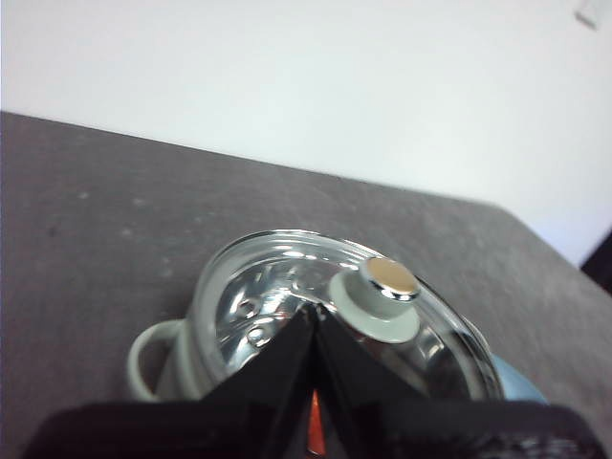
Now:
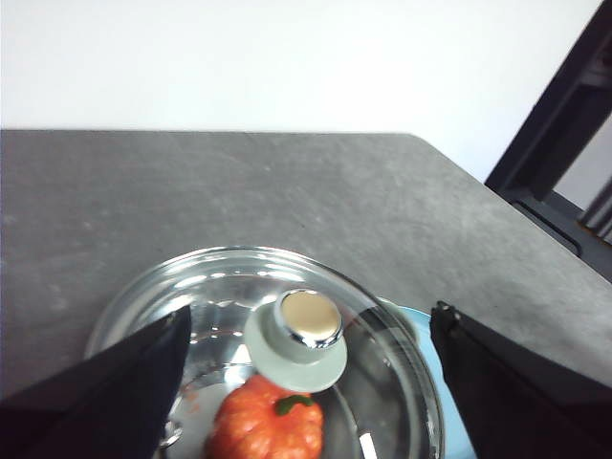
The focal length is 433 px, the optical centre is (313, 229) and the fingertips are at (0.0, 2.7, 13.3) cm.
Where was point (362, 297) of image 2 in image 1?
[436, 303]
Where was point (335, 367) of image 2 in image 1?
[404, 330]
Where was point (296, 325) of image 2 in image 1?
[378, 280]
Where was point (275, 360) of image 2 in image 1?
[356, 310]
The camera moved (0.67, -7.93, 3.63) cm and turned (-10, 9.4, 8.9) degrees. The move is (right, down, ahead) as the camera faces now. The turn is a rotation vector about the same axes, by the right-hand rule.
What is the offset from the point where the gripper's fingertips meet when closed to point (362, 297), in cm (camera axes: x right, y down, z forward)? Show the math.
In image 1: (436, 303)
Lens distortion: small
Corrected for the turn = (436, 303) rotated by (10, -9.4, -8.9) degrees = (365, 212)
Parallax in y = 212 − 297 = -85 px
Pixels from centre = 212 − 229 = -17 px
Depth = (focal length × move down − pixels from centre × move ahead) ÷ parallax = (433 × (-7.93) − (-17) × 3.63) ÷ (-85) = (-3433.69 − (-61.71)) ÷ (-85) = -3371.98 ÷ (-85) = 39.7 cm
Right of the camera = (x − centre x) × depth ÷ focal length = (362 − 313) × 39.7 ÷ 433 = 4.5 cm
Down from the camera = (y − centre y) × depth ÷ focal length = (297 − 229) × 39.7 ÷ 433 = 6.2 cm
Offset = (right, down, depth) − fingertips = (4.5, 6.2, 39.7) − (0.0, 2.7, 13.3) = (4.5, 3.5, 26.4) cm
Is that point where the fingertips would close? no
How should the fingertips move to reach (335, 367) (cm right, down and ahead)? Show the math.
In image 1: (404, 330)
Lens distortion: small
Corrected for the turn = (404, 330) rotated by (10, -9.4, -8.9) degrees = (339, 242)
Parallax in y = 242 − 367 = -125 px
Pixels from centre = 242 − 229 = 13 px
Depth = (focal length × move down − pixels from centre × move ahead) ÷ parallax = (433 × (-7.93) − 13 × 3.63) ÷ (-125) = (-3433.69 − 47.19) ÷ (-125) = -3480.88 ÷ (-125) = 27.8 cm
Right of the camera = (x − centre x) × depth ÷ focal length = (335 − 313) × 27.8 ÷ 433 = 1.4 cm
Down from the camera = (y − centre y) × depth ÷ focal length = (367 − 229) × 27.8 ÷ 433 = 8.9 cm
Offset = (right, down, depth) − fingertips = (1.4, 8.9, 27.8) − (0.0, 2.7, 13.3) = (1.4, 6.2, 14.5) cm
Is that point where the fingertips would close? no
